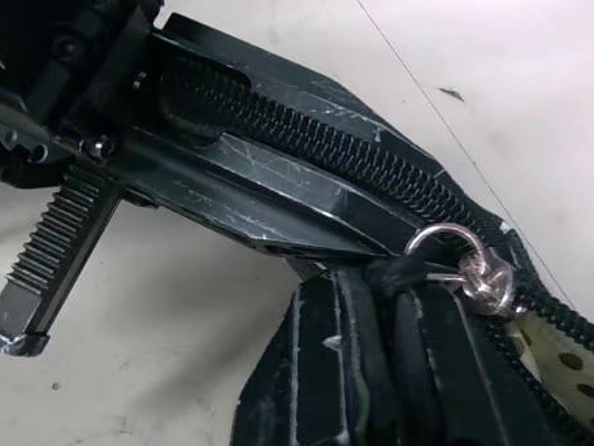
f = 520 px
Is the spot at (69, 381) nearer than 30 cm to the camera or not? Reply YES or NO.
YES
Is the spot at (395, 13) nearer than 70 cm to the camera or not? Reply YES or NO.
YES
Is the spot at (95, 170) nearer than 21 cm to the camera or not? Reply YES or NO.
YES
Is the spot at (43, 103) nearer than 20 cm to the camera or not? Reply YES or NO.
YES
